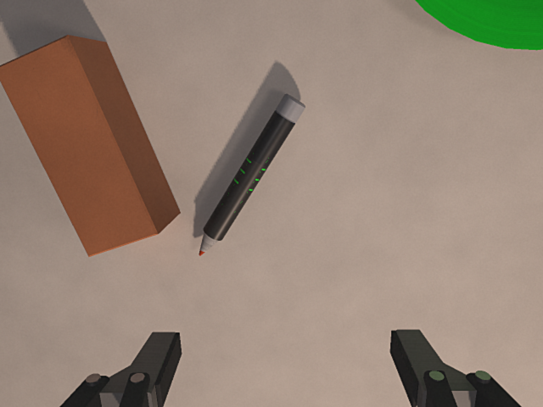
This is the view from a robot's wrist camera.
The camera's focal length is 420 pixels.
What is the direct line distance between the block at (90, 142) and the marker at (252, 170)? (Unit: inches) about 3.7 in
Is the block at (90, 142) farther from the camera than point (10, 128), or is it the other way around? point (10, 128)
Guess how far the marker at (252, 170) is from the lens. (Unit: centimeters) about 26.0 cm
